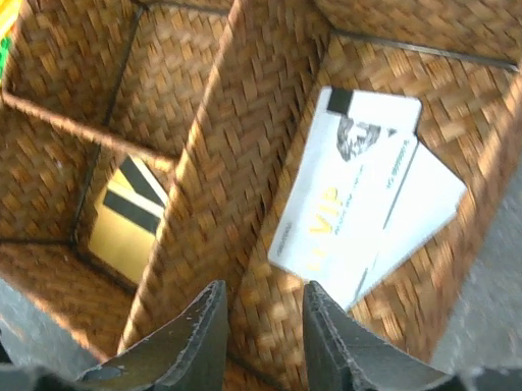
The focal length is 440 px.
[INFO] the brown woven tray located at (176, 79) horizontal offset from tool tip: 5.9 cm left.
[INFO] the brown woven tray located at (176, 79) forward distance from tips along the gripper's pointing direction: 18.1 cm.
